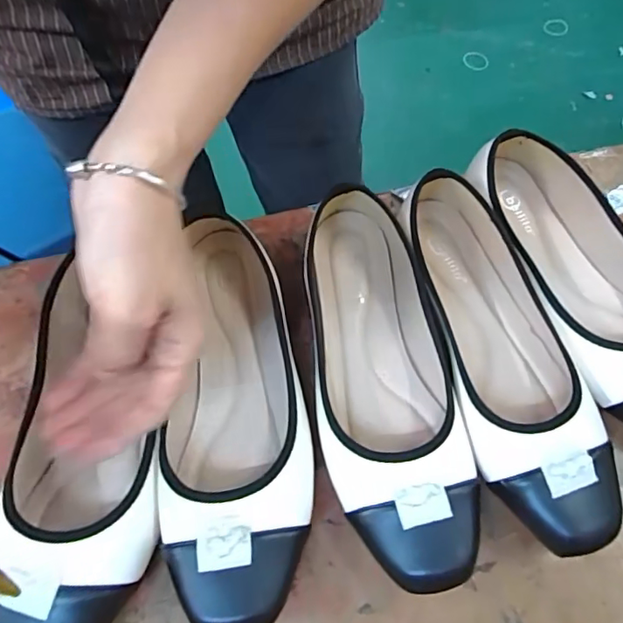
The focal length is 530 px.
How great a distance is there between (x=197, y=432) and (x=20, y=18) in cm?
33.9

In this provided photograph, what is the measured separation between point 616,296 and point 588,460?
0.136 m

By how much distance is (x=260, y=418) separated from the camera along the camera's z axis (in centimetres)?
33.1

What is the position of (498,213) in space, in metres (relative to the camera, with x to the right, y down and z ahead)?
(0.123, -0.064, 0.340)

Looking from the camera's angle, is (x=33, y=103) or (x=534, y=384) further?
(x=33, y=103)

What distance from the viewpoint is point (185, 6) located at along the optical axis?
0.852 ft

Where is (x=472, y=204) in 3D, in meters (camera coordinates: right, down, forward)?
(0.114, -0.076, 0.367)

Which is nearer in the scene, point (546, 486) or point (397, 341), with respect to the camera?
point (546, 486)

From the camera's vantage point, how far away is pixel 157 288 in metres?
0.229

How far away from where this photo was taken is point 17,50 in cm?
43.0

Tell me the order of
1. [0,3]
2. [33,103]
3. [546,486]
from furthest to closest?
[33,103] → [0,3] → [546,486]

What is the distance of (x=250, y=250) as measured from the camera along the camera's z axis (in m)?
0.366

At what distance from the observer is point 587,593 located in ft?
0.951

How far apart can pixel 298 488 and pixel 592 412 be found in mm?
177

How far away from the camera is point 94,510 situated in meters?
0.313

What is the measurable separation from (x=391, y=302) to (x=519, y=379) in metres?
0.097

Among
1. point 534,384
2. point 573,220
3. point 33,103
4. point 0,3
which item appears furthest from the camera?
point 33,103

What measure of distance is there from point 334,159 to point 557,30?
1.360 meters

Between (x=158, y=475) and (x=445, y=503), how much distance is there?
157 mm

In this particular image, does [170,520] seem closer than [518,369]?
Yes

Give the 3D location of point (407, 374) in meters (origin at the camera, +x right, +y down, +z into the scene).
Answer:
(0.062, 0.041, 0.337)

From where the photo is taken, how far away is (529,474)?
0.278 metres

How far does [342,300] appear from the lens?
358 mm
